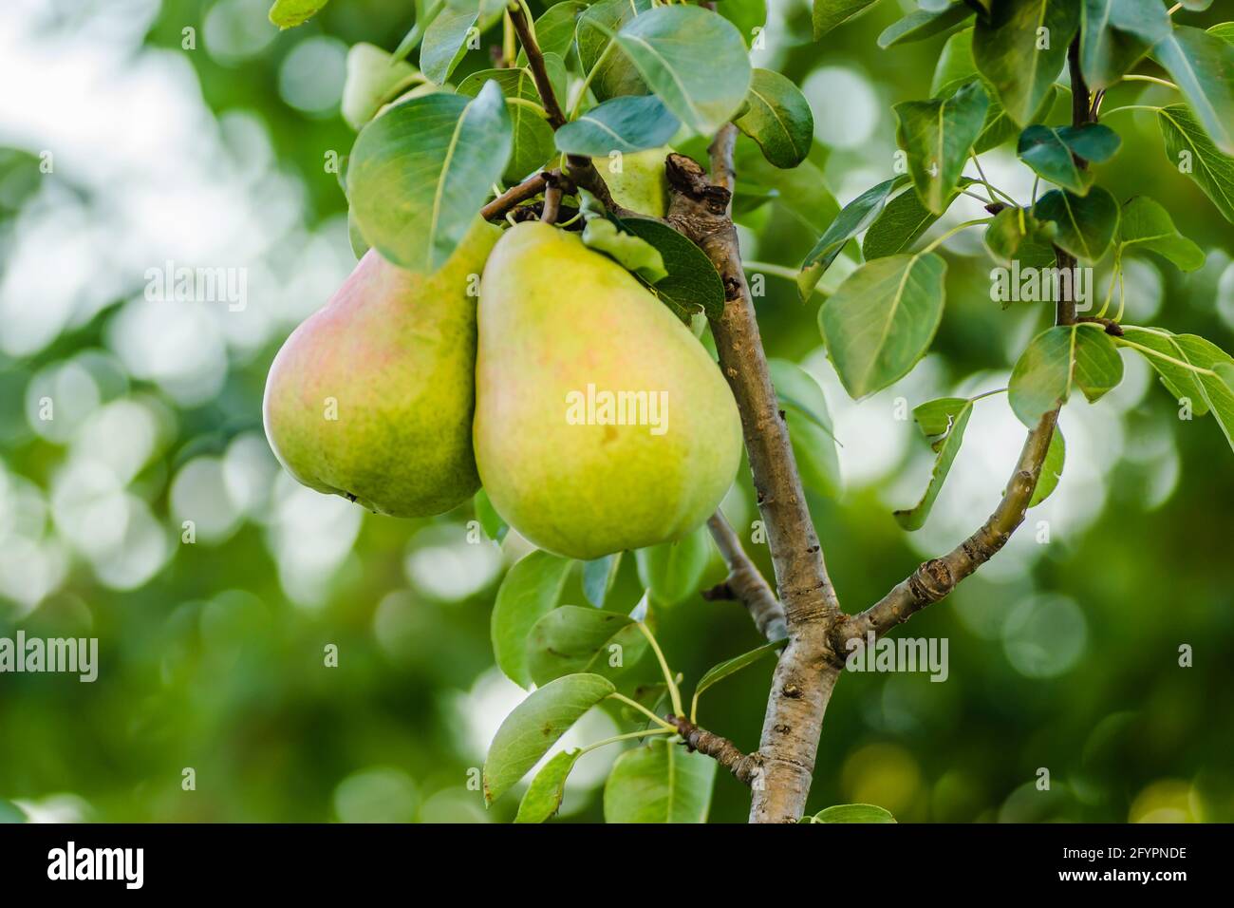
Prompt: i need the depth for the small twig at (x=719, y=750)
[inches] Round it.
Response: 25

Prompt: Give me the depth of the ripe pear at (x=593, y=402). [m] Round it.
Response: 0.52

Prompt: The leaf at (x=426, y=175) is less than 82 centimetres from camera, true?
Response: yes

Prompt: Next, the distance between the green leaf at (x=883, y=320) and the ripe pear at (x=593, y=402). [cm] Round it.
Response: 9

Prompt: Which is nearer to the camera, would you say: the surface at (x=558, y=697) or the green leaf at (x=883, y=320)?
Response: green leaf at (x=883, y=320)

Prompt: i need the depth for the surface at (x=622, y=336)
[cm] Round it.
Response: 53

